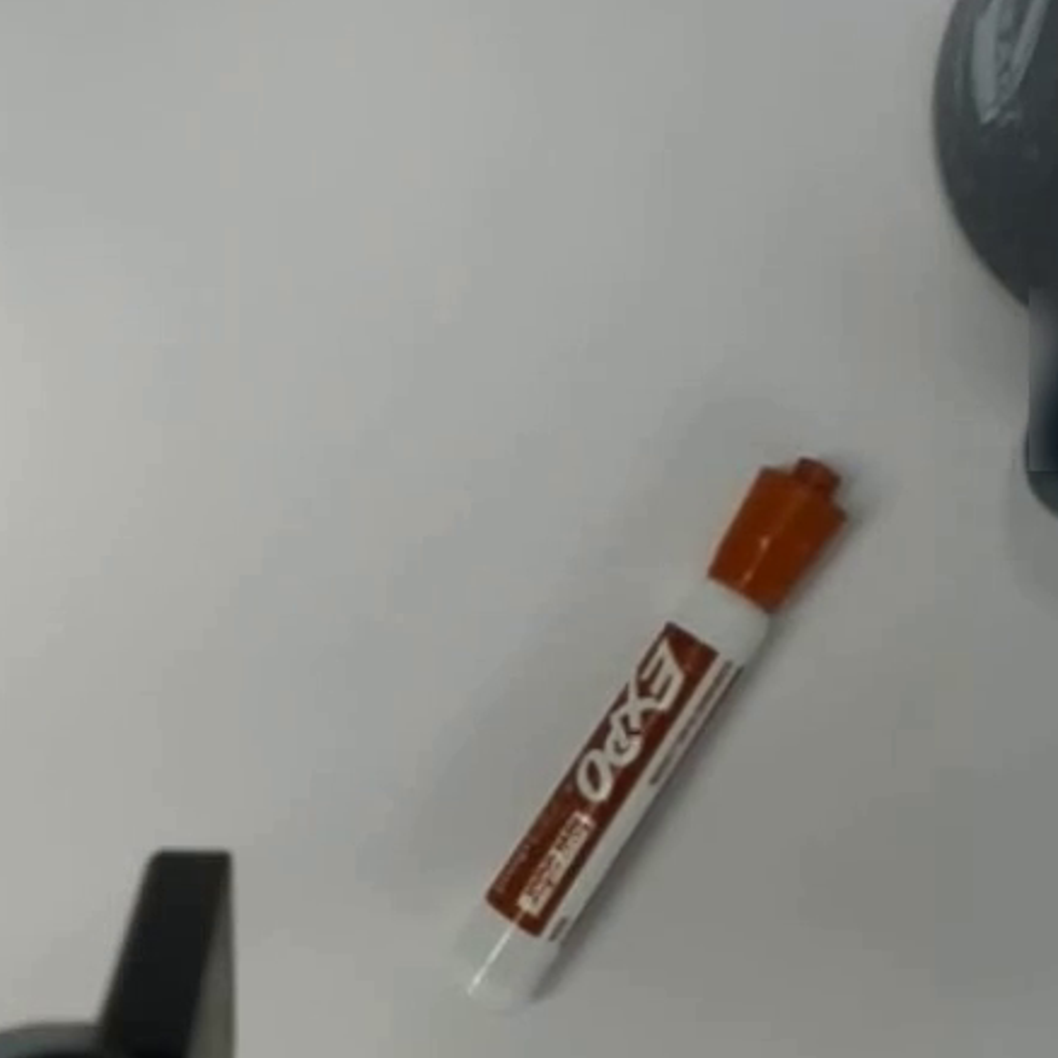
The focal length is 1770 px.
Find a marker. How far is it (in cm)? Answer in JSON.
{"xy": [791, 513], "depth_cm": 33.8}
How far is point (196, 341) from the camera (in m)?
0.34
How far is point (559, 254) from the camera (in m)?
0.34
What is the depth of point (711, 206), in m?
0.34
